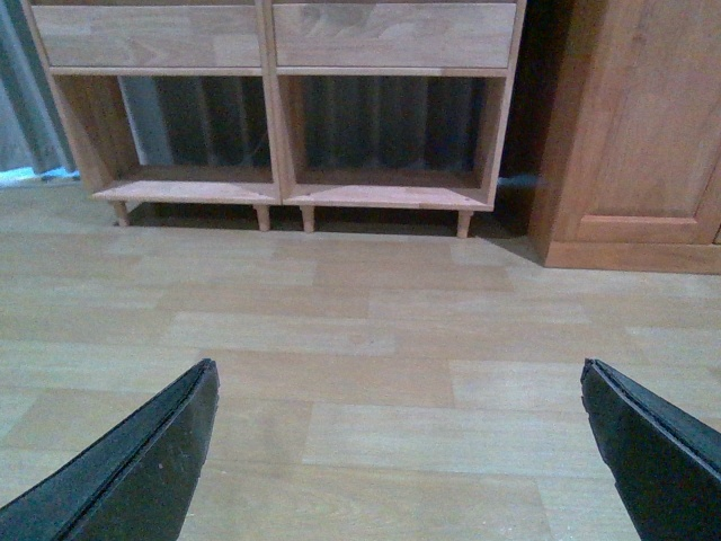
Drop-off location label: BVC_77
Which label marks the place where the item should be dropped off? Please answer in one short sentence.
The item should be dropped off at BVC_77.
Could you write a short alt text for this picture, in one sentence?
Two dark gripper fingers frame a pale wood-look floor, with wooden shelving and a cabinet in the background.
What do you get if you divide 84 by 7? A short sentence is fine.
84 divided by 7 is 12.
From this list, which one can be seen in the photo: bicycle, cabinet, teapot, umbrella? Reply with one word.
Cabinet
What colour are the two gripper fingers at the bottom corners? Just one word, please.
Black
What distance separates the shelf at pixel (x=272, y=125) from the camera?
Around 113.5 centimeters
